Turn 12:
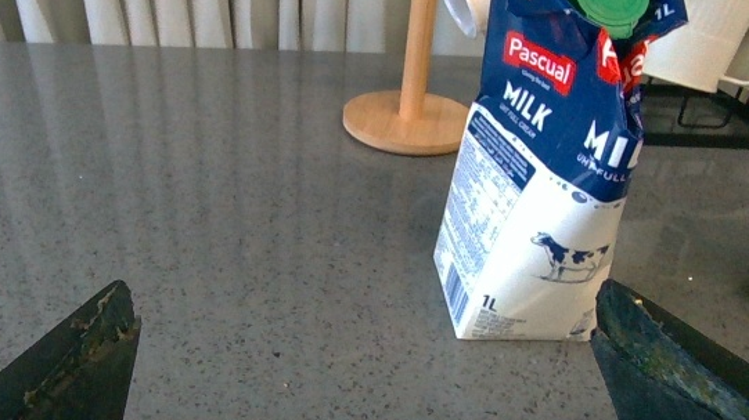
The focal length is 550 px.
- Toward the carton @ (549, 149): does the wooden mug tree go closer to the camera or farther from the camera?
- closer
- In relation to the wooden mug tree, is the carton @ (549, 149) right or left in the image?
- right
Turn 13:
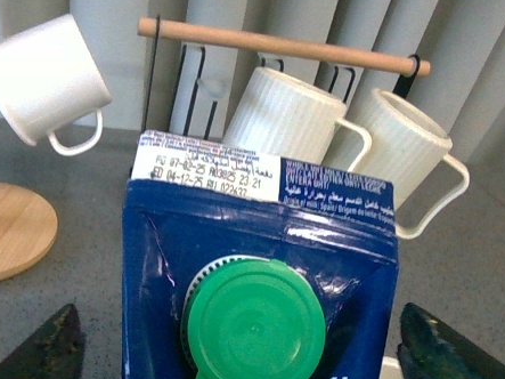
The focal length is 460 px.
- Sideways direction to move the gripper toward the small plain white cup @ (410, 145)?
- right
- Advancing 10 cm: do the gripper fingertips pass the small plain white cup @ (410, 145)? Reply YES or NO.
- NO
